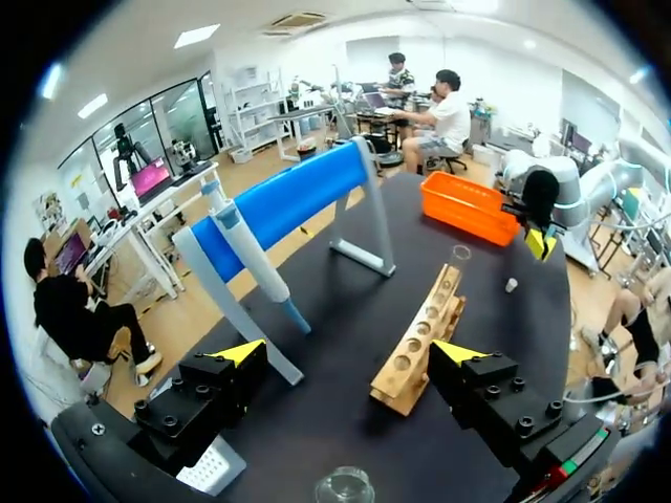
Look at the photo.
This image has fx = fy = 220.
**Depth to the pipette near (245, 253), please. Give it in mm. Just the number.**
193

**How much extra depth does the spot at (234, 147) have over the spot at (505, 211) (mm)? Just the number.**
3450

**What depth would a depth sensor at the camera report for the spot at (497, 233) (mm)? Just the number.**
483

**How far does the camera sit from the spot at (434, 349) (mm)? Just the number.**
98

